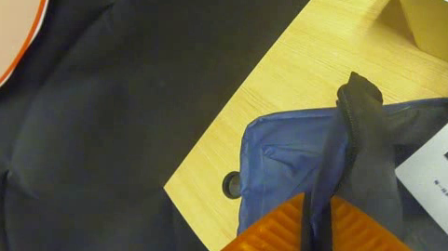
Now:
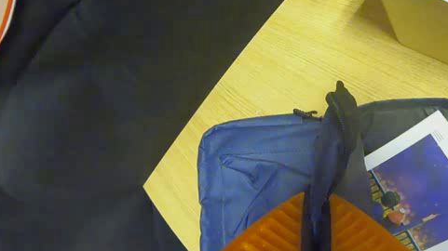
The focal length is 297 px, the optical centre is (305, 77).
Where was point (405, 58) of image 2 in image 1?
[424, 63]
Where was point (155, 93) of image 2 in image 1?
[180, 96]
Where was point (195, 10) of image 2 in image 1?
[221, 16]
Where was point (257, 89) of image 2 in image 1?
[280, 93]
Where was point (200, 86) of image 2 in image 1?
[223, 89]
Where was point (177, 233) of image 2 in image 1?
[197, 232]
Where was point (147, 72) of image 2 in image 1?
[174, 76]
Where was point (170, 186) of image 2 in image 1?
[192, 187]
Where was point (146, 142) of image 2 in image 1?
[169, 144]
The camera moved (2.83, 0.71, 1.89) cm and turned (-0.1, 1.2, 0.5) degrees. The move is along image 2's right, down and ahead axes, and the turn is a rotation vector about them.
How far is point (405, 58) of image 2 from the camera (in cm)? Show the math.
In image 1: (424, 63)
Lens distortion: too large to triangulate
Estimated depth ~ 44.0 cm
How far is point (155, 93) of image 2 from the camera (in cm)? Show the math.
In image 1: (180, 96)
Lens distortion: too large to triangulate
Estimated depth ~ 45.1 cm
